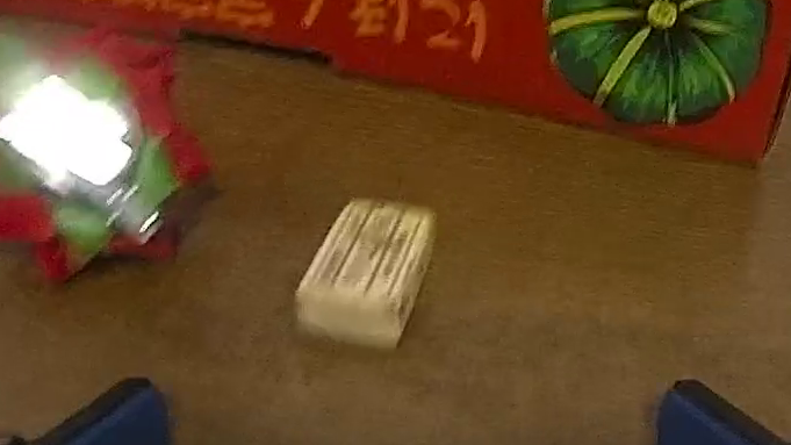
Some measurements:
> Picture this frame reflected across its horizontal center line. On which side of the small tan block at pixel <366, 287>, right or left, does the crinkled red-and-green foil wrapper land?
left
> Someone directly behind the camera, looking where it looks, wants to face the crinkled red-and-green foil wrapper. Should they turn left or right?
left
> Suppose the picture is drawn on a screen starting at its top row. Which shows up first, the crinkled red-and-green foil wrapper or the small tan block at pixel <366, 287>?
the crinkled red-and-green foil wrapper
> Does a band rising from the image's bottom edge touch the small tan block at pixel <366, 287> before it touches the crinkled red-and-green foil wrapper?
yes
